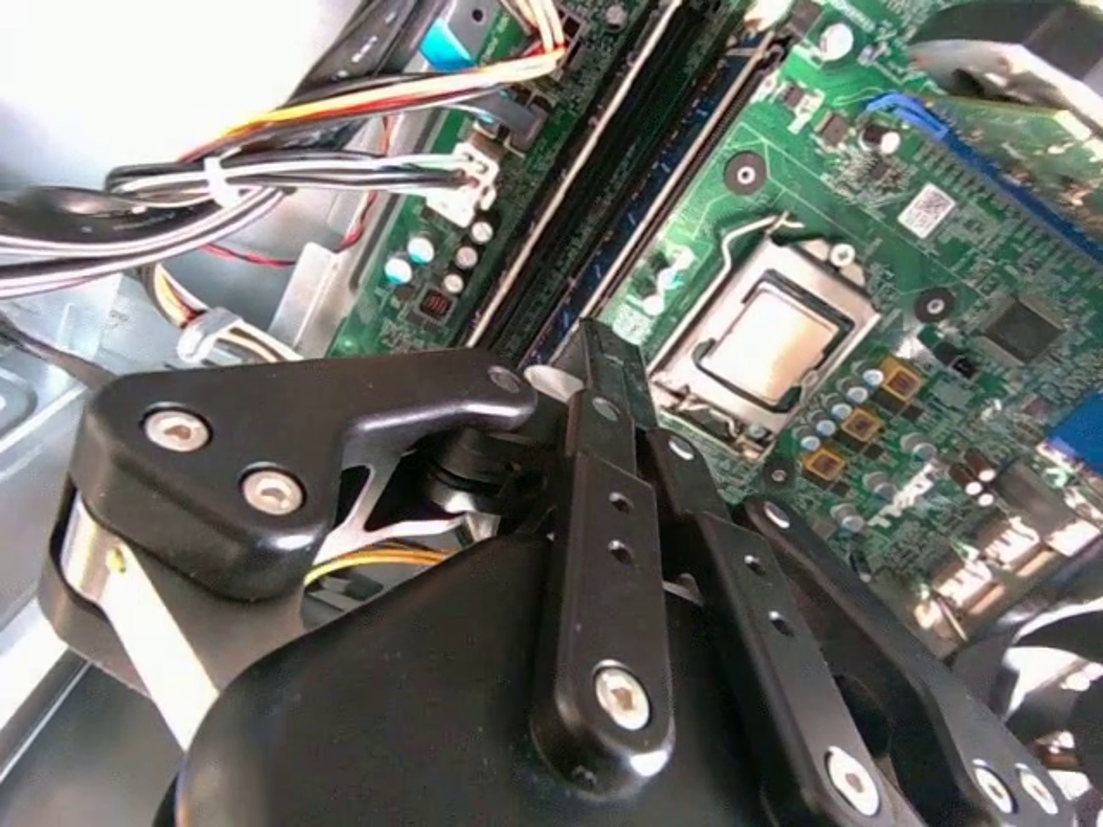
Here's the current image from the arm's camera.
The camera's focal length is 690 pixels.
Does the processor socket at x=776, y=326 measure narrower than 3 centimetres? Yes or no?
No.

Should the motherboard at x=845, y=250 go left or right if it is to be horizontally centred in this photo?
Left.

